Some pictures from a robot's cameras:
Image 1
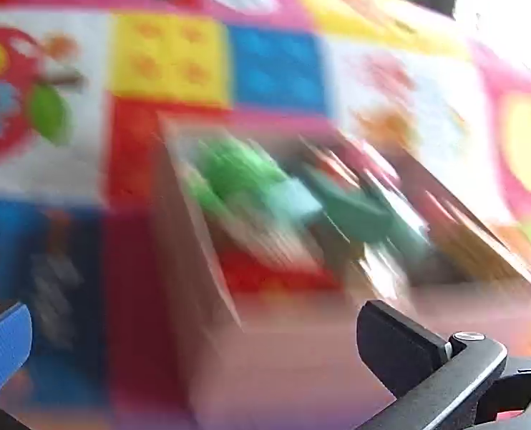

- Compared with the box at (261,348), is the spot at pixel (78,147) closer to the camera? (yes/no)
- No
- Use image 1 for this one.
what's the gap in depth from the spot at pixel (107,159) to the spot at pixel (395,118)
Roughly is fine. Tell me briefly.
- Depth difference is 11cm.
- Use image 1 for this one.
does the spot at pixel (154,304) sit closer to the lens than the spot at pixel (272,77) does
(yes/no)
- Yes
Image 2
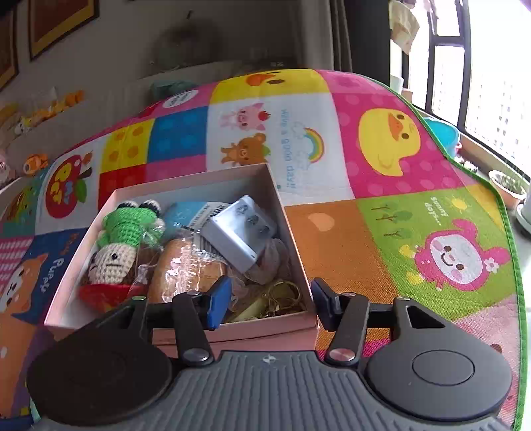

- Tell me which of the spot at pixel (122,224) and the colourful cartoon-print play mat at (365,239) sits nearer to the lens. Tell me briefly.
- The spot at pixel (122,224) sits closer.
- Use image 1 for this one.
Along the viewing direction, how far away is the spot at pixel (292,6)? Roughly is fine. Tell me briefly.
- The camera is 53cm from the spot at pixel (292,6).
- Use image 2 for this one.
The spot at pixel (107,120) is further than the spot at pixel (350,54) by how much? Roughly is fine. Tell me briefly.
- Just about 29cm.
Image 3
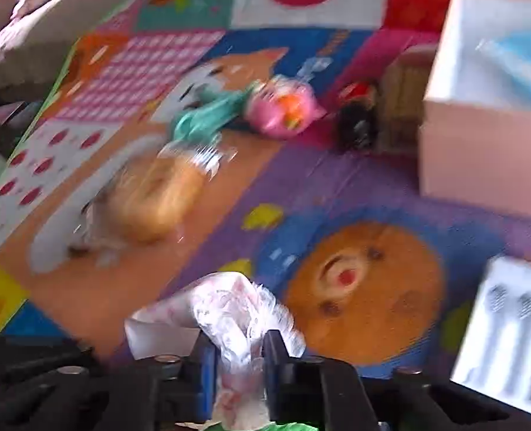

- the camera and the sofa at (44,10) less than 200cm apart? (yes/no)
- Yes
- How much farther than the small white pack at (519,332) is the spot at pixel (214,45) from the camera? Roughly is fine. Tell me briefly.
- The gap is 34cm.
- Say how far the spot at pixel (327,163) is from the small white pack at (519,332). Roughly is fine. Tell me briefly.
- Just about 17cm.
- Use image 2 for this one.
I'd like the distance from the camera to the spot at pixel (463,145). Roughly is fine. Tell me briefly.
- I'd estimate 167cm.
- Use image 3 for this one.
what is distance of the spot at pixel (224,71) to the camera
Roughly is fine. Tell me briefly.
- Around 43cm.
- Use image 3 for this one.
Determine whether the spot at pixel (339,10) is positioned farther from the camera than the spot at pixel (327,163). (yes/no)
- Yes
